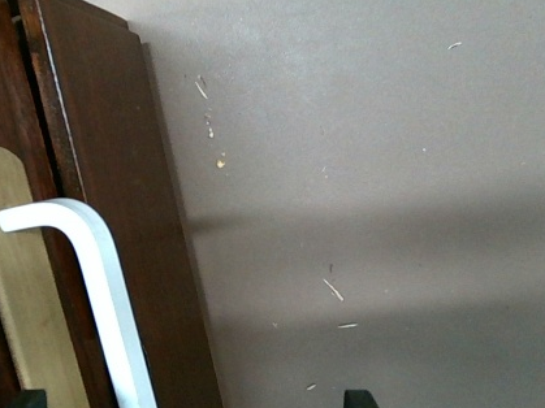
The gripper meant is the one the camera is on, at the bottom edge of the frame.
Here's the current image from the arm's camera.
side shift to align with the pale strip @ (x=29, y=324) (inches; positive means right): -2.1
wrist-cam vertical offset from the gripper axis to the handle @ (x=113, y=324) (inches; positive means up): +1.1
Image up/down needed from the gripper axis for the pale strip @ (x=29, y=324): up
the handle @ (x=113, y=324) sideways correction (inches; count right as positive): -1.0
